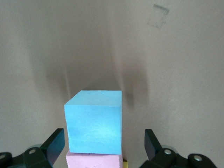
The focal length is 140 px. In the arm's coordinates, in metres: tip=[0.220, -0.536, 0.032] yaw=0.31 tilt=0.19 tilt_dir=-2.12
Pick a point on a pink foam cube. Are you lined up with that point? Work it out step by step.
Pink foam cube: at (94, 162)
Going straight down, the gripper lands at: (104, 136)
Error right in the image ≈ -0.009 m
Error up in the image ≈ -0.024 m
Image right, in the arm's axes = (cos(yaw), sin(yaw)) = (cos(0.31), sin(0.31)) = (0.952, 0.305)
Image up, in the arm's axes = (-sin(yaw), cos(yaw)) = (-0.305, 0.952)
Move = error right × image right + error up × image up = -0.009 × (0.952, 0.305) + (-0.024) × (-0.305, 0.952) = (-0.001, -0.026) m
New position = tip + move = (0.220, -0.536) + (-0.001, -0.026) = (0.219, -0.562) m
Length of the move = √((-0.001)² + (-0.026)²) = 0.026 m
Lined up (within 0.02 m)? 0.026 ≥ 0.02, so no
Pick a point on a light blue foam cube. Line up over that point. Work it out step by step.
Light blue foam cube: at (94, 126)
Going straight down, the gripper lands at: (104, 136)
Error right in the image ≈ -0.007 m
Error up in the image ≈ 0.022 m
Image right, in the arm's axes = (cos(yaw), sin(yaw)) = (cos(0.31), sin(0.31)) = (0.952, 0.305)
Image up, in the arm's axes = (-sin(yaw), cos(yaw)) = (-0.305, 0.952)
Move = error right × image right + error up × image up = -0.007 × (0.952, 0.305) + 0.022 × (-0.305, 0.952) = (-0.013, 0.019) m
New position = tip + move = (0.220, -0.536) + (-0.013, 0.019) = (0.207, -0.517) m
Length of the move = √((-0.013)² + 0.019²) = 0.023 m
Lined up before moving (within 0.02 m)? 0.023 ≥ 0.02, so no
